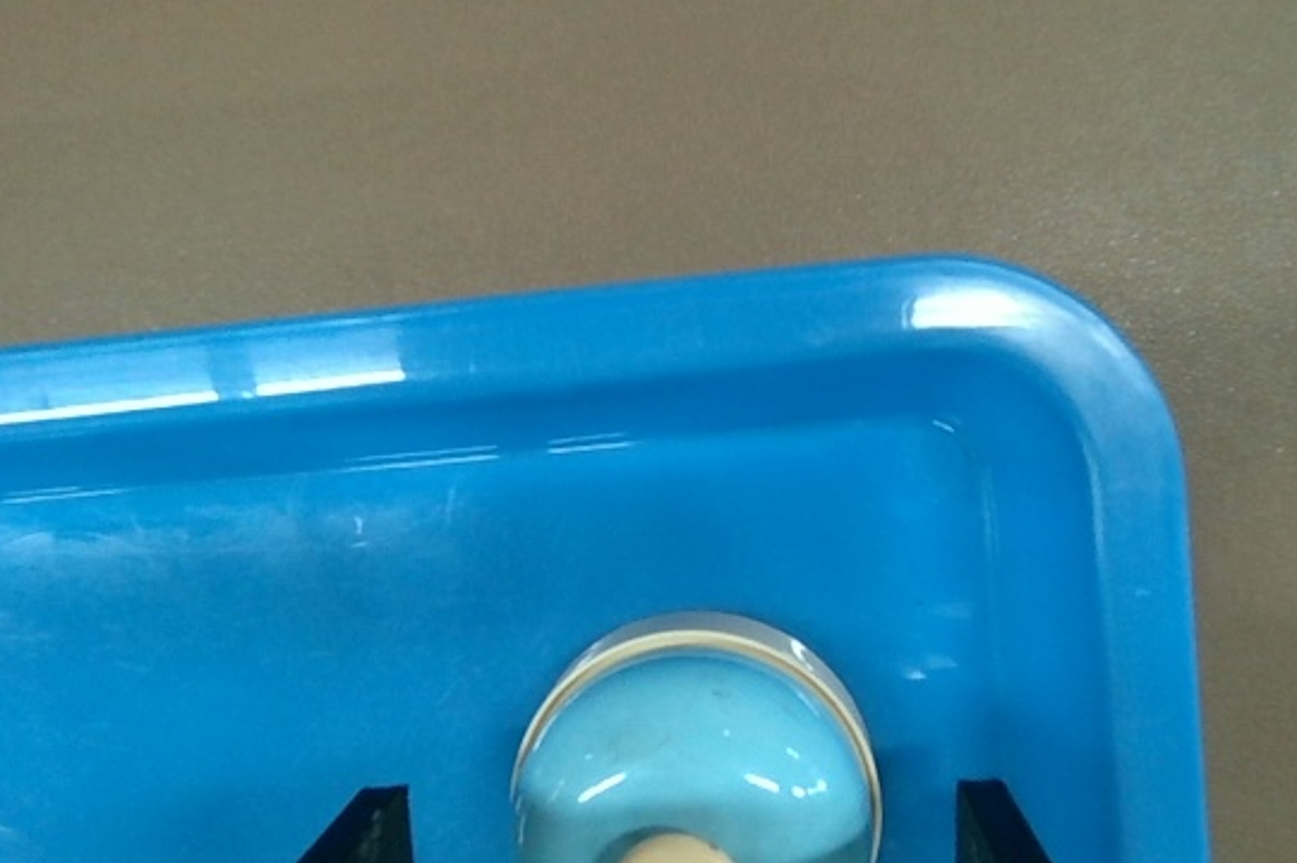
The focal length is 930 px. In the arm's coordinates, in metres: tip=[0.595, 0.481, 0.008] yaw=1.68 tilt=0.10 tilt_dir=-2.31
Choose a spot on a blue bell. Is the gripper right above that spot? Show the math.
Blue bell: at (694, 816)
Going straight down, the gripper lands at: (682, 798)
Offset right in the picture: about 0.005 m
Offset up in the picture: about 0.010 m
Picture right, in the arm's axes = (cos(yaw), sin(yaw)) = (cos(1.68), sin(1.68)) = (-0.109, 0.994)
Picture up, in the arm's axes = (-sin(yaw), cos(yaw)) = (-0.994, -0.109)
Move = offset right * picture right + offset up * picture up = 0.005 * (-0.109, 0.994) + 0.010 * (-0.994, -0.109) = (-0.010, 0.004) m
New position = tip + move = (0.595, 0.481) + (-0.010, 0.004) = (0.585, 0.485) m
Distance to move = sqrt((-0.010)^2 + 0.004^2) = 0.011 m
Lined up (within 0.02 m)? 0.011 < 0.02, so yes
